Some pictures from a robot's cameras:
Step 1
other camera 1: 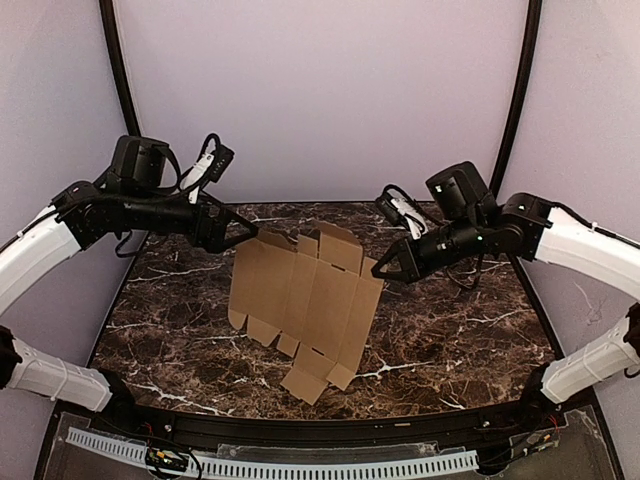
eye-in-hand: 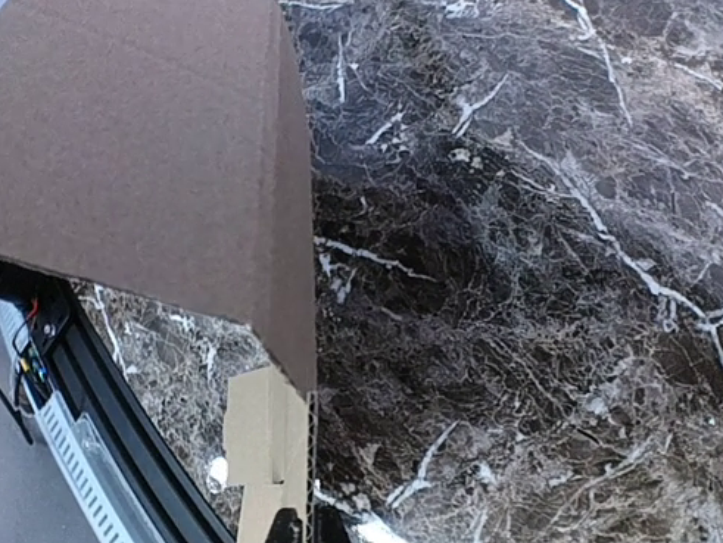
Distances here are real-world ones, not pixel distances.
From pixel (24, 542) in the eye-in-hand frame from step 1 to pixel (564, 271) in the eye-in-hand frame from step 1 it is 58.5 centimeters.
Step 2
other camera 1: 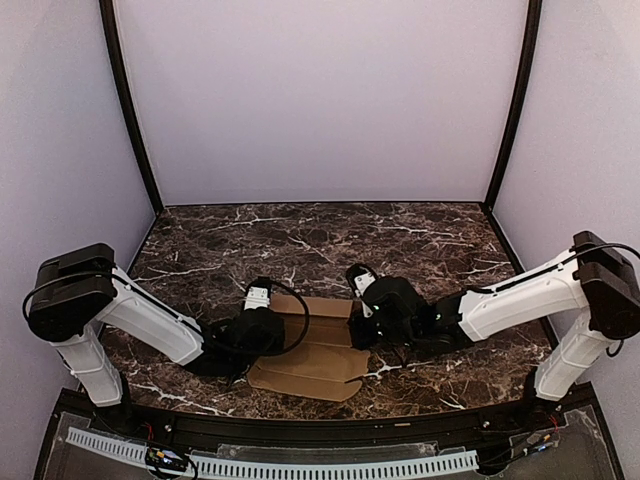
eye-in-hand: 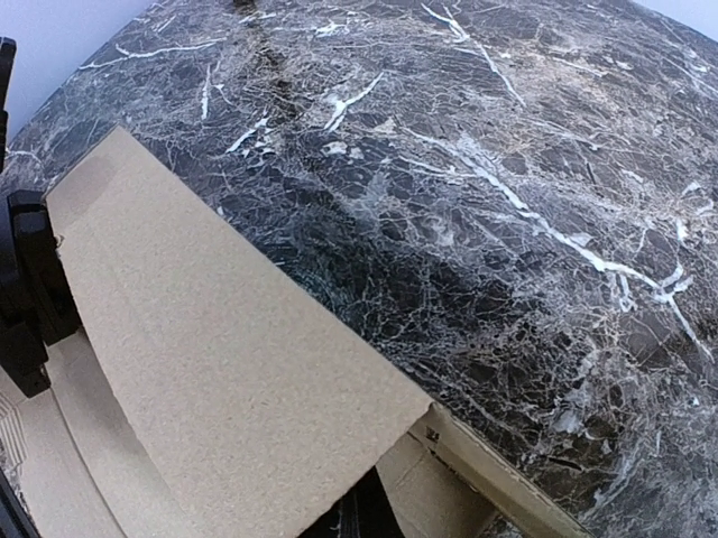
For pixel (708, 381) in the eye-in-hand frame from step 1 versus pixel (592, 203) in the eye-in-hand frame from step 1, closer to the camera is pixel (708, 381) in the eye-in-hand frame from step 1.
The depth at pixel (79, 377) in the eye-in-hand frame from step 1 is 44.3 centimeters.
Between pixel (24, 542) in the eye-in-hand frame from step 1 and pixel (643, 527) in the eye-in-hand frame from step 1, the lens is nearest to pixel (643, 527) in the eye-in-hand frame from step 1.
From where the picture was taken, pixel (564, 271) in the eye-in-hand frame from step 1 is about 31.6 centimeters away.
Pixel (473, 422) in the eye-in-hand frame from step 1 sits 30.7 centimeters from the camera.
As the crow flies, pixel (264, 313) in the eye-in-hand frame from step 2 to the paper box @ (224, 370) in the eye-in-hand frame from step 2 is 1.5 centimeters.
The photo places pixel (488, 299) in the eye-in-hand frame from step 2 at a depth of 17.7 centimeters.
